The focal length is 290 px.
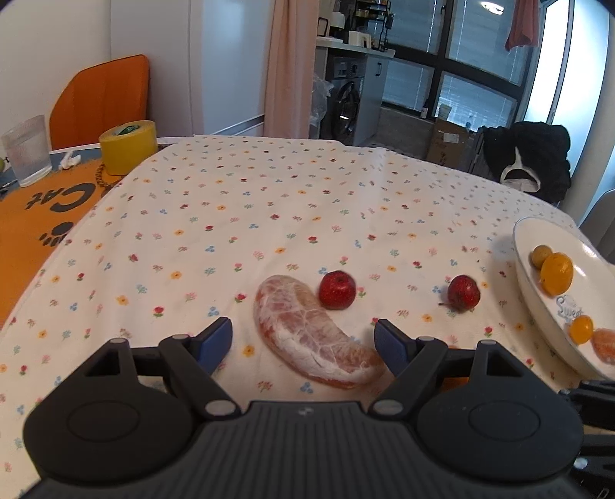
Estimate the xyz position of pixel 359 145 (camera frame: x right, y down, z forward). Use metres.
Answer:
(0.471, -0.952, 2.293)

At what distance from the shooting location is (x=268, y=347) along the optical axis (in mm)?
157

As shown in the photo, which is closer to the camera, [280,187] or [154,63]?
[280,187]

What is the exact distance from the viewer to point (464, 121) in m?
2.157

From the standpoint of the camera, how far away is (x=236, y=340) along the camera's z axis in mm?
158

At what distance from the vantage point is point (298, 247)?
0.719 ft

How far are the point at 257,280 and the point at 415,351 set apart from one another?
0.121m

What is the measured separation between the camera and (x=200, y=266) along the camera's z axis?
0.196m

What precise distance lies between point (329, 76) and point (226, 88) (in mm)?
784

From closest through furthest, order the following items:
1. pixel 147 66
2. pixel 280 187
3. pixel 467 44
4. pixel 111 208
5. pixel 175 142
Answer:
pixel 111 208 → pixel 280 187 → pixel 175 142 → pixel 147 66 → pixel 467 44

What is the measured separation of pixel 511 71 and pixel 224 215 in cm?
281.1

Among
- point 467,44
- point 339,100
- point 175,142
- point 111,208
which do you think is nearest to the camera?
point 111,208

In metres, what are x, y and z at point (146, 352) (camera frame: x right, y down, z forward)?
(-0.057, 0.035, 0.088)

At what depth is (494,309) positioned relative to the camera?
0.190 meters

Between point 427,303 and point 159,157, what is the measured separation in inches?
12.74

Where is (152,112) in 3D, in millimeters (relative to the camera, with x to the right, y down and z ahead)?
(-519, -491, 781)

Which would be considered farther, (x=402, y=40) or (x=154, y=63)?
(x=402, y=40)

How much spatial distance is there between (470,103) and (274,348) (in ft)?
9.311

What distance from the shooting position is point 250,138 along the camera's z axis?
39.6cm

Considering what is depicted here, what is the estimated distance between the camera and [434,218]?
0.267m

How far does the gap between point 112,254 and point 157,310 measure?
61 millimetres

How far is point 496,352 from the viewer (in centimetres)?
7.8

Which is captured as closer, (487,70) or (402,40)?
(487,70)
